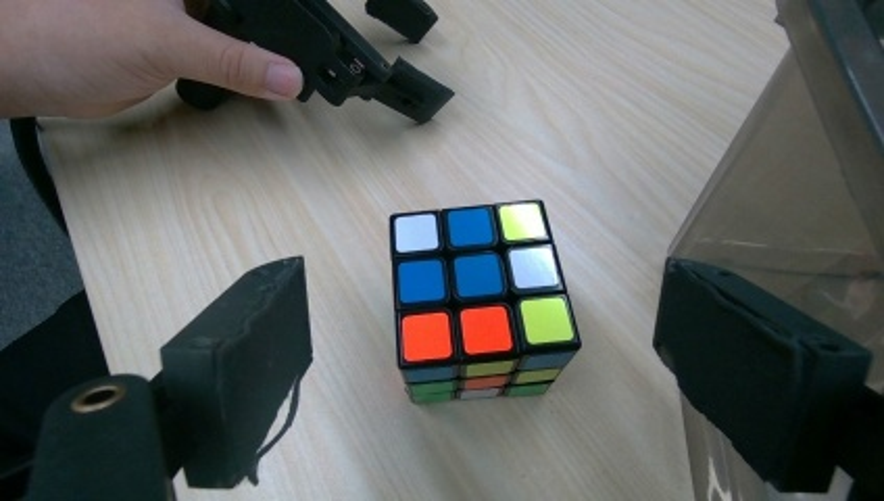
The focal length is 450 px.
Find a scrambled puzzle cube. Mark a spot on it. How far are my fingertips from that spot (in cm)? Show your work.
Where the fingertips would meet: at (477, 276), depth ≈ 11.2 cm
Scrambled puzzle cube: at (486, 328), depth ≈ 14.0 cm
Ahead = object depth - fingertip depth = 14.0 - 11.2 = 2.8 cm
Right of the fingertips ≈ 0.5 cm
Down from the fingertips ≈ 1.8 cm
Distance = sqrt(ahead^2 + right^2 + down^2) = sqrt(2.8^2 + 0.5^2 + 1.8^2) = 3.4 cm
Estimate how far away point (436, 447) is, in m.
0.18
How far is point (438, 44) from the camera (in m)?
0.30
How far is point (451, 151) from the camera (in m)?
0.25
